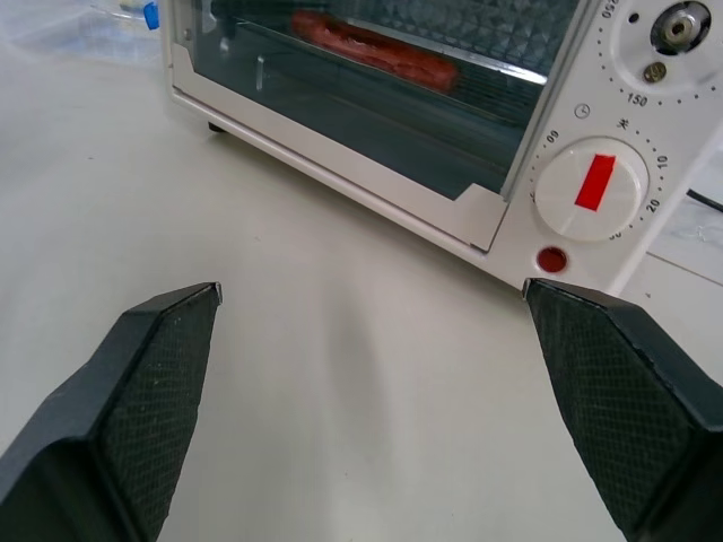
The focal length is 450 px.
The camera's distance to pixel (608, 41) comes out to 16.6 centimeters.
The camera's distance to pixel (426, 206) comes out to 23.7 centimeters.
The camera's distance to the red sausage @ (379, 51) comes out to 25.2 centimeters.
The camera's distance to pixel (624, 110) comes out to 17.2 centimeters.
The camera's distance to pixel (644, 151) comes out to 17.4 centimeters.
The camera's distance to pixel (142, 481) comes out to 6.5 centimeters.
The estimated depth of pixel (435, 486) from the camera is 15.9 centimeters.
